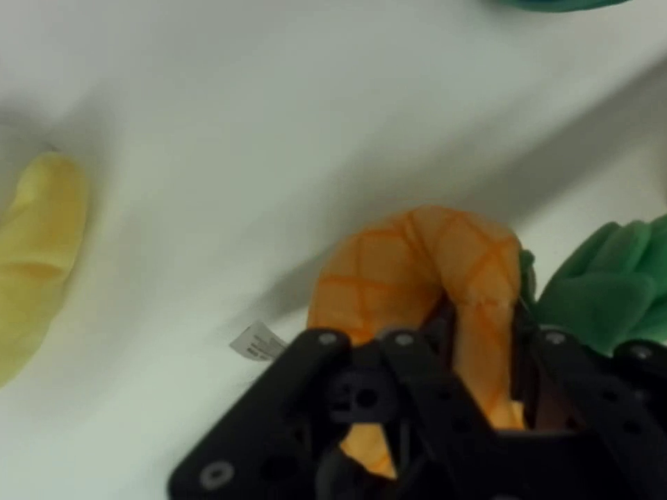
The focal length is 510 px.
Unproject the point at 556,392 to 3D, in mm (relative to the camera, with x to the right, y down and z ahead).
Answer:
(46, 29, 101)

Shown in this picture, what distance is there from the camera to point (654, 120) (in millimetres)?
210

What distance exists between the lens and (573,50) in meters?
0.206

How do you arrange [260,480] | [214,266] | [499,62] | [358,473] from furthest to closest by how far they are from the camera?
[214,266] > [499,62] > [358,473] > [260,480]

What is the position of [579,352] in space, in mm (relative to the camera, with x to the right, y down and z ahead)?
(58, 24, 117)

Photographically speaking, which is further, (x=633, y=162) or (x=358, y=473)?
(x=633, y=162)

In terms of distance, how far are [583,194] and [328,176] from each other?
0.117 metres

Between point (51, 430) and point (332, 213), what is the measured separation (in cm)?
20.4

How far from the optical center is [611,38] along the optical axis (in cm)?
20.3

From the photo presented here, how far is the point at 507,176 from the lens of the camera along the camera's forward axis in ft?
0.740

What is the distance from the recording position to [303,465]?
89 millimetres

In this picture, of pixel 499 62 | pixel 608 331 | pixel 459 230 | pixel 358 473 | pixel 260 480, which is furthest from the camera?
pixel 499 62

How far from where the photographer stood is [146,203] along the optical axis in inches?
9.84

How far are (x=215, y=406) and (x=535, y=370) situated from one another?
207mm

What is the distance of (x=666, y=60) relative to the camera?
0.203m

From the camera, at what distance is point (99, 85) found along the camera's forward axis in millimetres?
235

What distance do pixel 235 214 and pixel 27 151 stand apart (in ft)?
0.286

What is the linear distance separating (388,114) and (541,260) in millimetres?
99

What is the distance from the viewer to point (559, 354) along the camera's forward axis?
0.115 meters

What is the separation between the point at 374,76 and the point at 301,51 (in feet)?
0.107

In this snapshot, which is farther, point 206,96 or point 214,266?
point 214,266

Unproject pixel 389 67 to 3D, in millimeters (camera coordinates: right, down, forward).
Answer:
(24, -78, 218)

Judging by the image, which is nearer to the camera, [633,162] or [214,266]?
[633,162]
